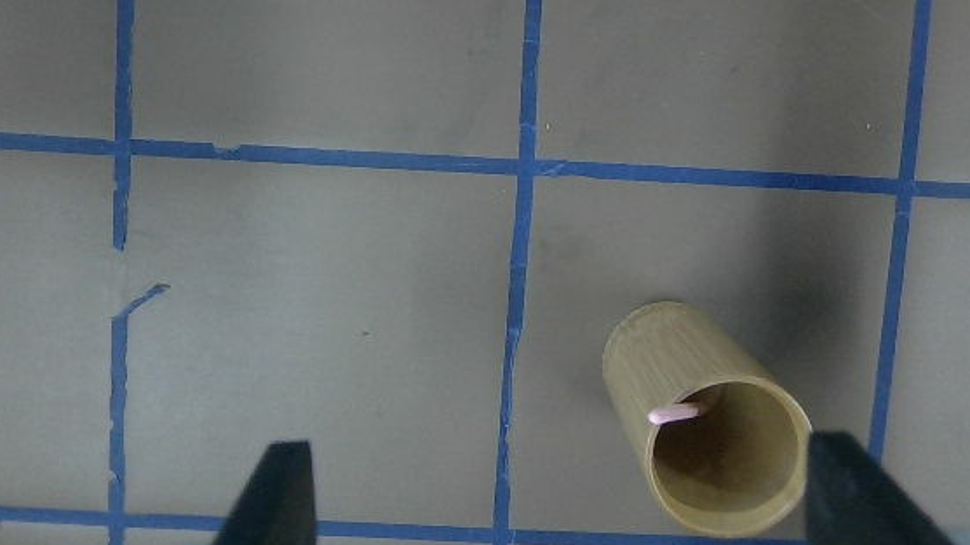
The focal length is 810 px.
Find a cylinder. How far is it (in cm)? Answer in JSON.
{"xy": [725, 470], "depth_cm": 44.4}
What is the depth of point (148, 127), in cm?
49.2
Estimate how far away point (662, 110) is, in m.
0.498
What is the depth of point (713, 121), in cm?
49.9
